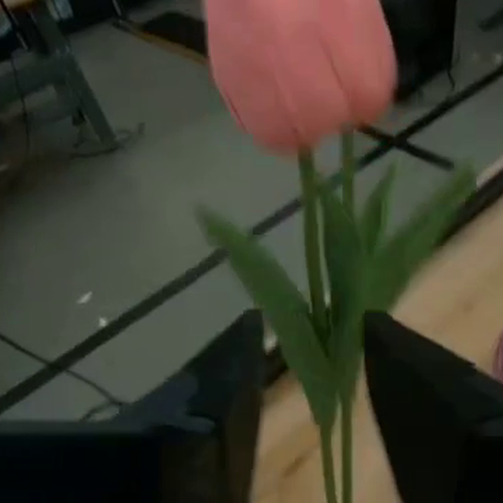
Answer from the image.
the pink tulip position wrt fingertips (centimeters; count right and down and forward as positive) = (0, -6, 2)
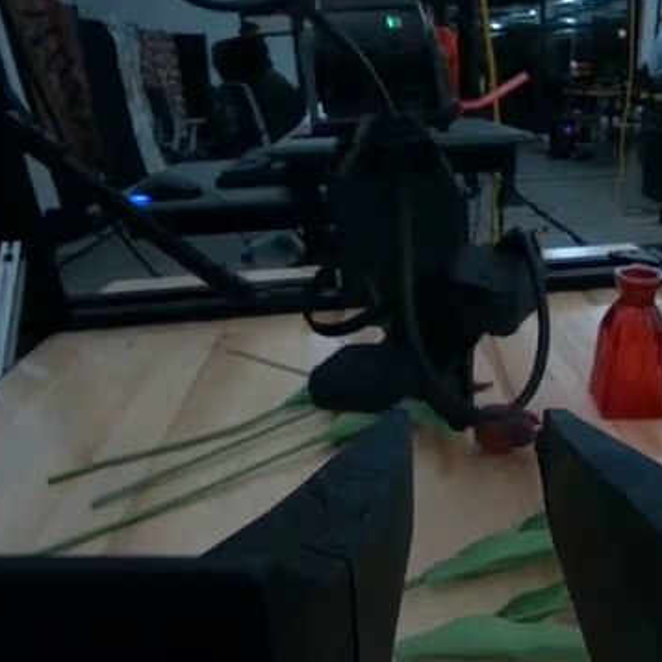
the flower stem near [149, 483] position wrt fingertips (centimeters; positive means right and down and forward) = (-20, 19, 25)
